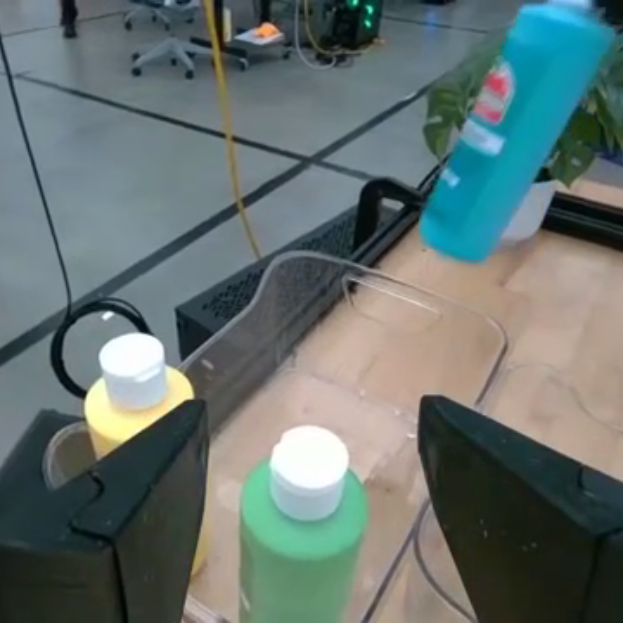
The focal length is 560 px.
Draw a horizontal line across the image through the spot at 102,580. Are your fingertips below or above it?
The fingertips appear above the spot at 102,580 in the image.

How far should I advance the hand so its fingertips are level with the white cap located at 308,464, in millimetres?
That'd be 68 millimetres.

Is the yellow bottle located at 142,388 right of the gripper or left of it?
Left, as far as I can tell.

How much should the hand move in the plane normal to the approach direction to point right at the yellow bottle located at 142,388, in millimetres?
Move the gripper 58 millimetres left and 53 millimetres down.

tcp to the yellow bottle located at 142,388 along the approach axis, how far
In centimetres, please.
Around 11.3 centimetres to go.

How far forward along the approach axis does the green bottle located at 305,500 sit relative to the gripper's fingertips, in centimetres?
Roughly 6.3 centimetres.

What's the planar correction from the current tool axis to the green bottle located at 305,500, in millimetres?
Aligning the claw with the green bottle located at 305,500 in the gripper frame takes 6 millimetres right and 70 millimetres down.

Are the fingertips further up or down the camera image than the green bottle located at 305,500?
In the camera image, the fingertips appear further up.

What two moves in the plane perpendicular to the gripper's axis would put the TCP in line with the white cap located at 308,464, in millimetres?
In the tool frame, pointing the fingers straight at the white cap located at 308,464 calls for a shift of 7 millimetres right and 59 millimetres down.

